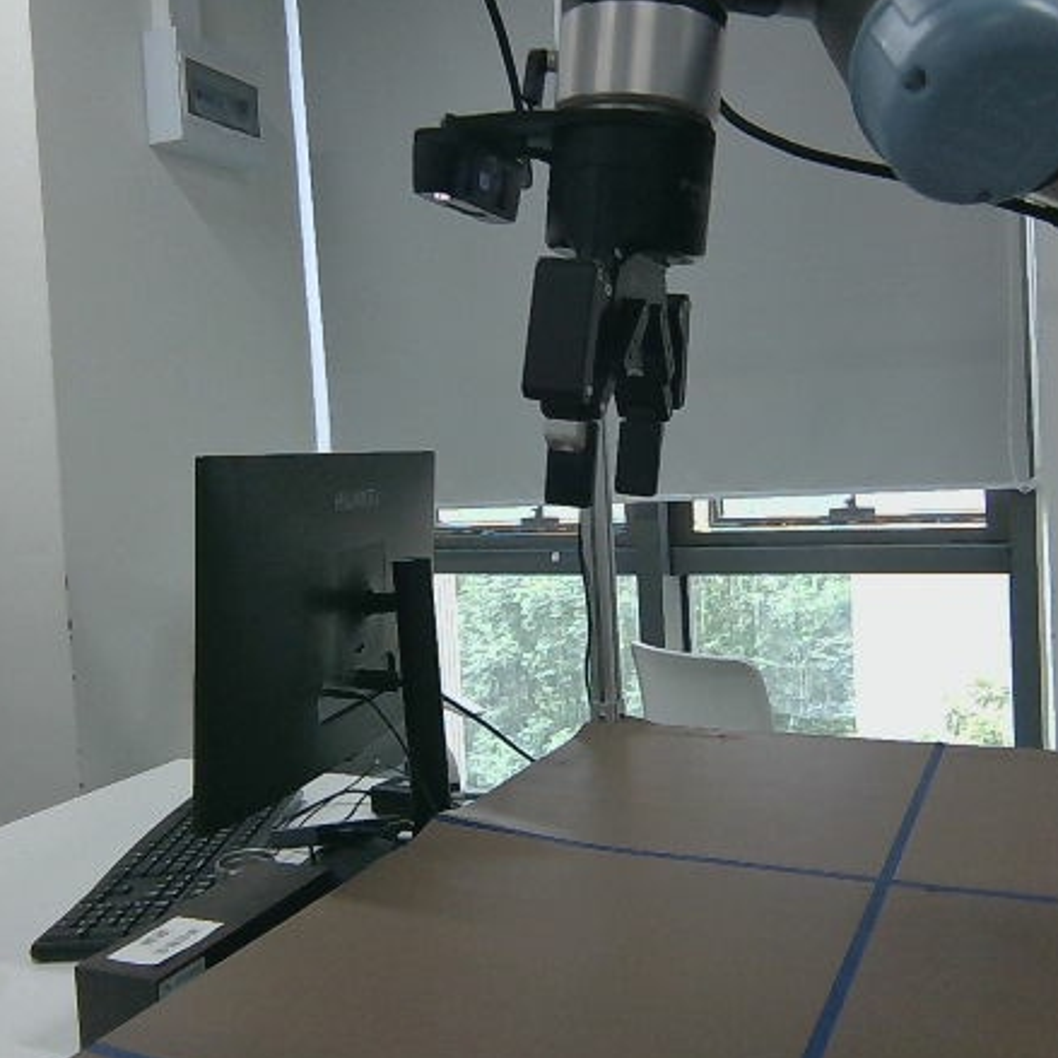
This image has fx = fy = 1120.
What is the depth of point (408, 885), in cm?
87.5
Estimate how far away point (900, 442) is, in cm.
233.9
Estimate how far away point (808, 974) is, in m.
0.707
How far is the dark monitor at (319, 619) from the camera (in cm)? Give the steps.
Physical size ≈ 31.1 cm
Opposite edges: (319, 454), (319, 774)
Size in the image = 774 - 454 = 320 px
Depth = focal length · physical size / size in the image = 1120 · 31.1 / 320 = 108.8 cm
